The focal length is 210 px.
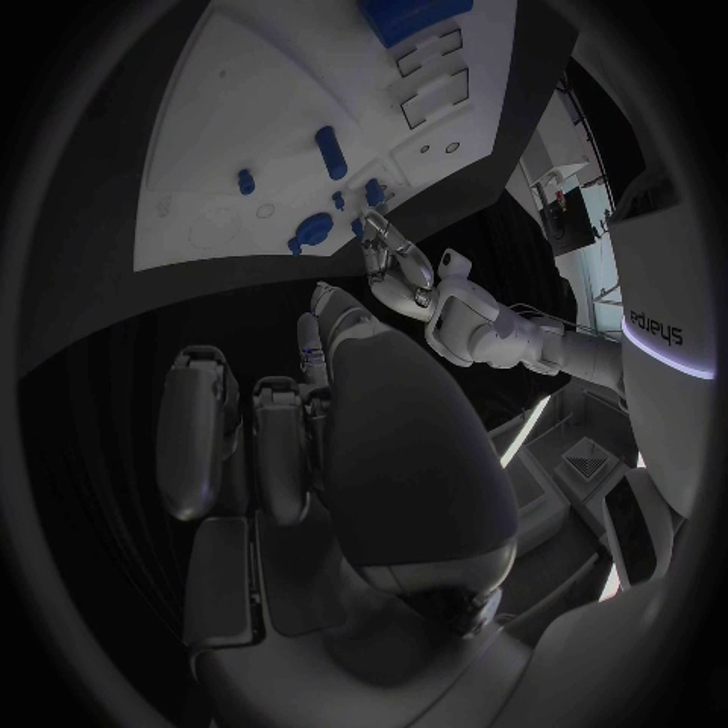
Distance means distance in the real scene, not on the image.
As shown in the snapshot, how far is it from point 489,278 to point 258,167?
130.5cm

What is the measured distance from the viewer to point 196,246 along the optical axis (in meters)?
0.179

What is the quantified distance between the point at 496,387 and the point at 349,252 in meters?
1.151

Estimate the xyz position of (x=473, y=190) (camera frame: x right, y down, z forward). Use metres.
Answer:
(0.286, -0.344, 0.388)

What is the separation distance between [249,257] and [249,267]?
36mm

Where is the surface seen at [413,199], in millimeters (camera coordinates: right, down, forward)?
(110, -265, 353)

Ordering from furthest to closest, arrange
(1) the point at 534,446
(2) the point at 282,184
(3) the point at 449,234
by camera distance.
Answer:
(1) the point at 534,446 > (3) the point at 449,234 > (2) the point at 282,184

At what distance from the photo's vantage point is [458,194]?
1.298ft

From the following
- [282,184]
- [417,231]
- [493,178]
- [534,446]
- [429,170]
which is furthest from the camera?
[534,446]

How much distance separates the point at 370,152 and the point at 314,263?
297mm

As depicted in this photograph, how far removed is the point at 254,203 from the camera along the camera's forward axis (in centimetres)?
18.1

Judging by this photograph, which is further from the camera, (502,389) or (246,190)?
(502,389)

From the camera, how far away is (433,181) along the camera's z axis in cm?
29.5

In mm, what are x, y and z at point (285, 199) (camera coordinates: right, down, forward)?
(-86, -155, 202)

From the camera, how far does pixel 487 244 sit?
1028mm

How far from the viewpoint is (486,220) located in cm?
100.7

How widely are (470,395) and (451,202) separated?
981mm

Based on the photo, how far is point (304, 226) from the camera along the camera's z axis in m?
0.272

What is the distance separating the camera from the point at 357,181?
0.222m

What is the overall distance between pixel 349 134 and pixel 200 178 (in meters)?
0.129

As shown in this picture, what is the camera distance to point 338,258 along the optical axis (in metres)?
0.514

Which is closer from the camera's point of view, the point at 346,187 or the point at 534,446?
the point at 346,187

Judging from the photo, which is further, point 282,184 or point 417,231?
point 417,231
